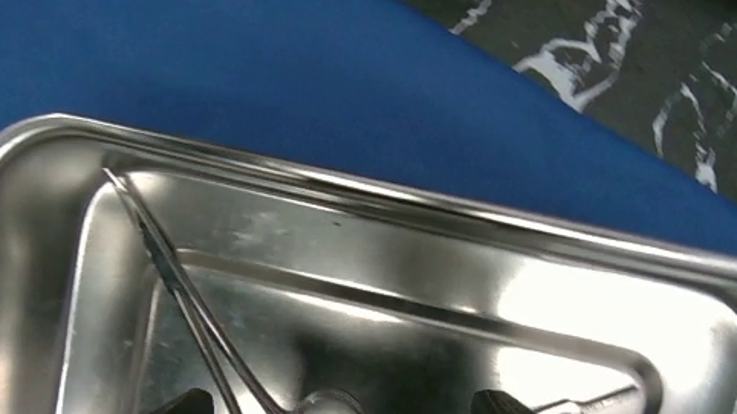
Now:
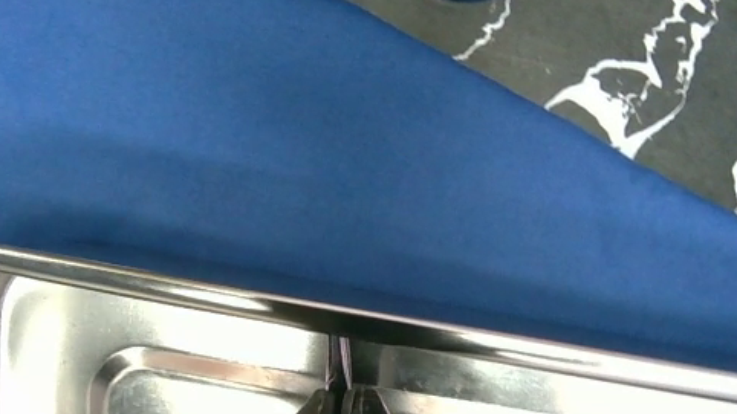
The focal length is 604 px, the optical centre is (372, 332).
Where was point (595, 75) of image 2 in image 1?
[550, 51]
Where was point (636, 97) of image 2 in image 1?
[580, 68]
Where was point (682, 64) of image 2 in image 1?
[614, 46]
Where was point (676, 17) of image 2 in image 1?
[610, 13]
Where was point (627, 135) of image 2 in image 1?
[574, 95]
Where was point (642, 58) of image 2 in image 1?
[584, 40]
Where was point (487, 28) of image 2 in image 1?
[471, 12]
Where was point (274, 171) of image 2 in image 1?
[310, 99]
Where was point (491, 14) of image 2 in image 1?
[475, 2]
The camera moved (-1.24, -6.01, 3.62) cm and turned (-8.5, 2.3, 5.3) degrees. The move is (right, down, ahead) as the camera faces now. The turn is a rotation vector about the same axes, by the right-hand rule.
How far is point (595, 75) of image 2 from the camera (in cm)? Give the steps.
In image 1: (550, 51)
Lens distortion: small
Without the rotation = (550, 51) rotated by (8.5, -2.3, -5.3) degrees = (505, -79)
Shift in y = -79 - 75 = -154 px
Pixels from centre = -79 - 332 = -411 px
Depth = (focal length × move down - pixels from centre × move ahead) / shift = (604 × (-6.01) - (-411) × 3.62) / (-154) = (-3630.04 - (-1487.82)) / (-154) = -2142.22 / (-154) = 13.9 cm
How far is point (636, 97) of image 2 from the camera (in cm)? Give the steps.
In image 1: (580, 68)
Lens distortion: small
Without the rotation = (580, 68) rotated by (8.5, -2.3, -5.3) degrees = (538, -62)
Shift in y = -62 - 97 = -159 px
Pixels from centre = -62 - 332 = -394 px
Depth = (focal length × move down - pixels from centre × move ahead) / shift = (604 × (-6.01) - (-394) × 3.62) / (-159) = (-3630.04 - (-1426.28)) / (-159) = -2203.76 / (-159) = 13.9 cm
